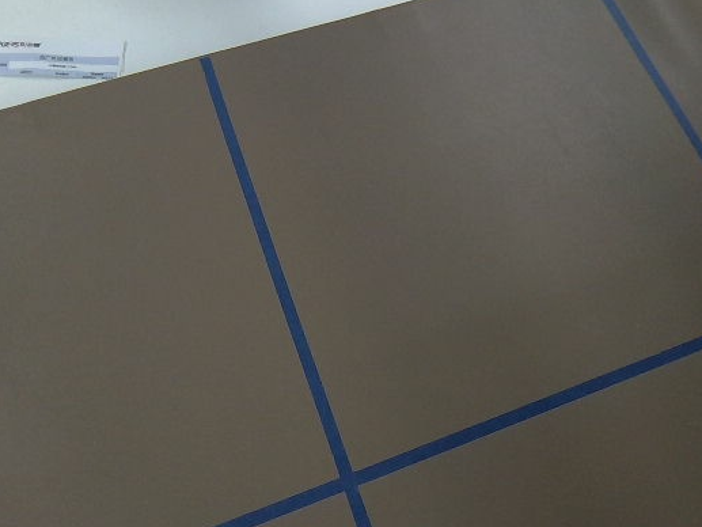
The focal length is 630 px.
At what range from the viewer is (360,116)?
57.8 cm

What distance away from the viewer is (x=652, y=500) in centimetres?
46.7

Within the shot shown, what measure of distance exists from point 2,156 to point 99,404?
0.24 meters

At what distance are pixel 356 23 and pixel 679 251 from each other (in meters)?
0.36

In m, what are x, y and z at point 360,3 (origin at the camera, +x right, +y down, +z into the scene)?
(0.011, -0.308, 0.749)

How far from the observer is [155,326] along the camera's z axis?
0.51 metres

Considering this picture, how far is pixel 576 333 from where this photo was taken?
0.51 meters

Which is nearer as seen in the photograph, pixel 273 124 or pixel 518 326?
pixel 518 326

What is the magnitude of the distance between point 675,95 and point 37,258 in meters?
0.59

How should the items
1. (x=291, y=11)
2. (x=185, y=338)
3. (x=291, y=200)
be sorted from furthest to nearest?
1. (x=291, y=11)
2. (x=291, y=200)
3. (x=185, y=338)

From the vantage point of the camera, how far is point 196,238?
20.97 inches

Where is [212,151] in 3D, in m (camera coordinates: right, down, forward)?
(-0.122, -0.099, 0.562)

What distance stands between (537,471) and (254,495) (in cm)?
21.2

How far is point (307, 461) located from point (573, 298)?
0.25 metres

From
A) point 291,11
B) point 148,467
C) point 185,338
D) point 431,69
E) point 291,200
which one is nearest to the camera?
point 148,467

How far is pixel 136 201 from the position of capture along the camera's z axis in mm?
543

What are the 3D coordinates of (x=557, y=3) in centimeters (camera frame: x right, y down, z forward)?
(20.7, -26.0, 62.8)

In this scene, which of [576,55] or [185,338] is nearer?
[185,338]

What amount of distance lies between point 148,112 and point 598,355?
44.2 centimetres

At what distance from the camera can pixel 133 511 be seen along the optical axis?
0.46 meters

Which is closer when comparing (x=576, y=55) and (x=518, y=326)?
(x=518, y=326)

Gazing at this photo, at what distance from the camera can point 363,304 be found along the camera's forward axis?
516 millimetres

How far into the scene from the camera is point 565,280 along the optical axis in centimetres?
52.7
